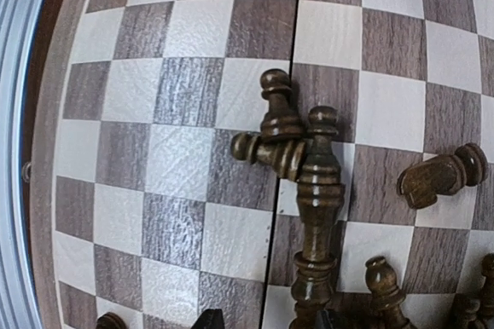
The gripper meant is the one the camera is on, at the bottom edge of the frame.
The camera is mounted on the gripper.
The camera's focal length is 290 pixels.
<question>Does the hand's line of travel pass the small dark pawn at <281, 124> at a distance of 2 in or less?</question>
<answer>no</answer>
